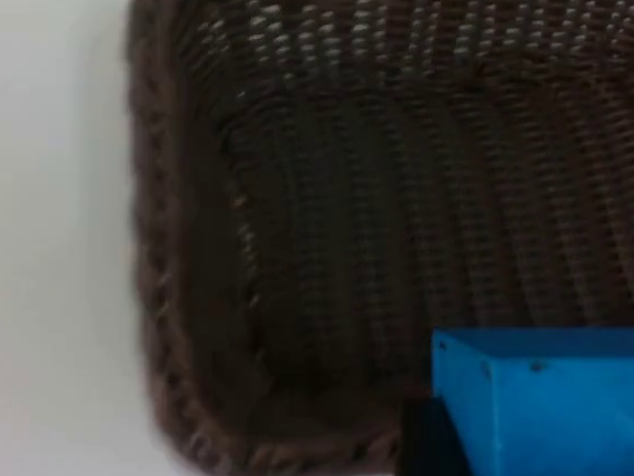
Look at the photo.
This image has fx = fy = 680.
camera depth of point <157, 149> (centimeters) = 22.6
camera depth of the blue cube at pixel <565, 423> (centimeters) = 8.3
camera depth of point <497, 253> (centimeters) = 28.5
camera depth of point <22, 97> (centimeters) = 29.9
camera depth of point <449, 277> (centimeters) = 27.9
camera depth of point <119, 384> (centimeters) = 26.4
